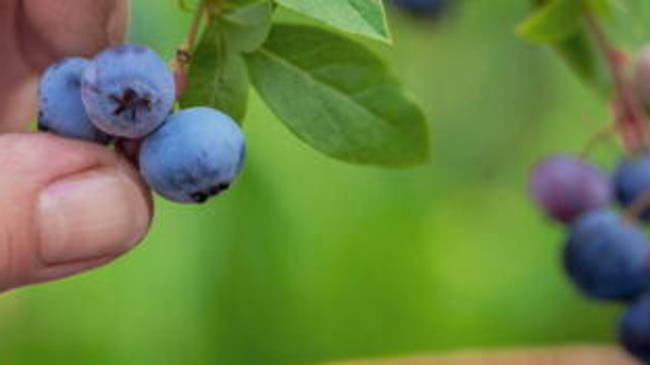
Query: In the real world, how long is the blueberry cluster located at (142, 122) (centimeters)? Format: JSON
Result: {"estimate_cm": 2.8}
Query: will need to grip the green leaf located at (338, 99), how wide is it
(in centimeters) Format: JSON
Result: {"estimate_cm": 1.6}
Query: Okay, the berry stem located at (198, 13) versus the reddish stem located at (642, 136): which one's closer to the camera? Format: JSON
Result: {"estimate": "berry stem"}
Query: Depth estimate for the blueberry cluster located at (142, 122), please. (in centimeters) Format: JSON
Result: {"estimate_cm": 19.0}
